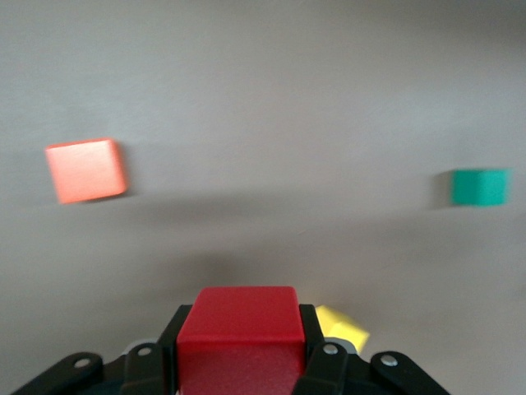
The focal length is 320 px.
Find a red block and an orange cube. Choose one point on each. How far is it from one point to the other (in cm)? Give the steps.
Red block: pixel (237, 330), depth ≈ 11.7 cm
Orange cube: pixel (85, 170), depth ≈ 27.3 cm
Gap across the image ≈ 16.3 cm
Depth gap = 27.3 − 11.7 = 15.6 cm
Total distance = √(gap across the image² + depth gap²) = √(16.3² + 15.6²) = 22.6 cm
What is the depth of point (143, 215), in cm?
33.4
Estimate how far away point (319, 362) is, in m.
0.108
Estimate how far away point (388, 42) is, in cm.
40.5
